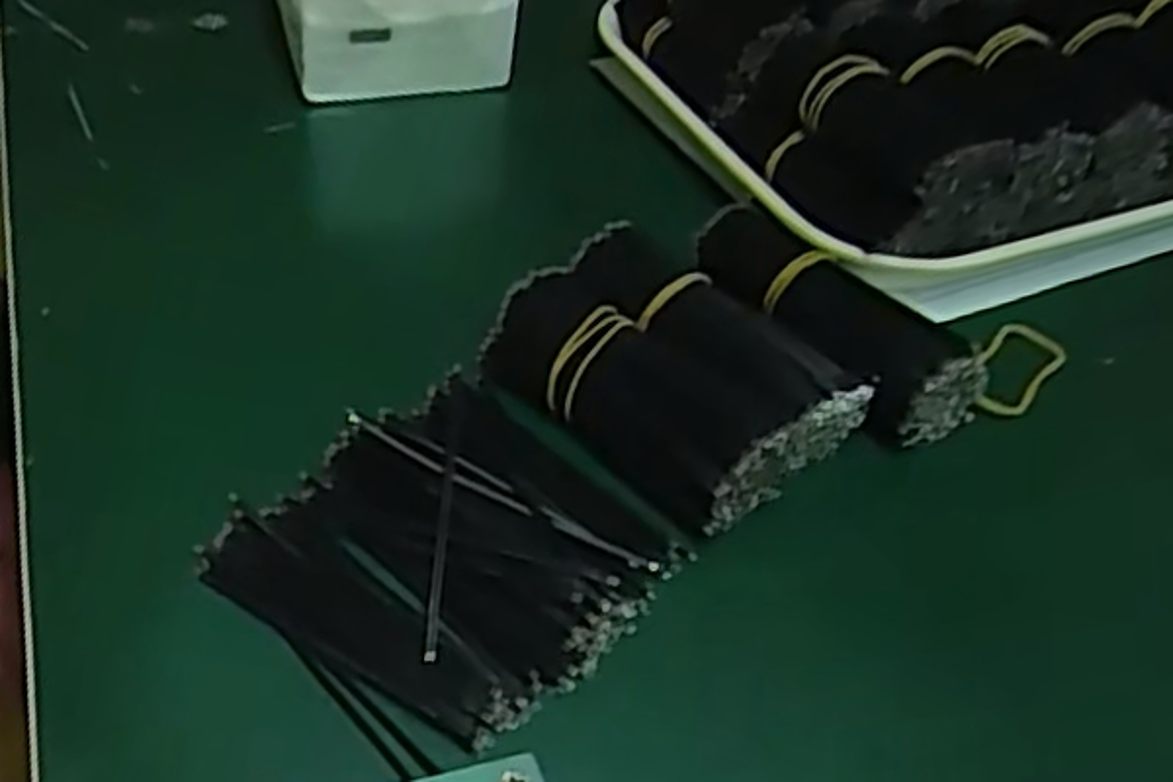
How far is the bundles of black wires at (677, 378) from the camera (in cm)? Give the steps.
Endpoints: (523, 279), (804, 468)
Real size ~ 10.8 cm
Size in pixels = sqrt((804 - 523)**2 + (468 - 279)**2) = 339 px
Focal length ~ 1200 px
Distance = focal length * real size / size in pixels = 1200 * 10.8 / 339 = 38.2 cm
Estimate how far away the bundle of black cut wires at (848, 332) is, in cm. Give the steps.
Endpoints: (697, 245), (972, 417)
Real size ~ 10.9 cm
Size in pixels = sqrt((972 - 697)**2 + (417 - 245)**2) = 324 px
Distance = focal length * real size / size in pixels = 1200 * 10.9 / 324 = 40.4 cm
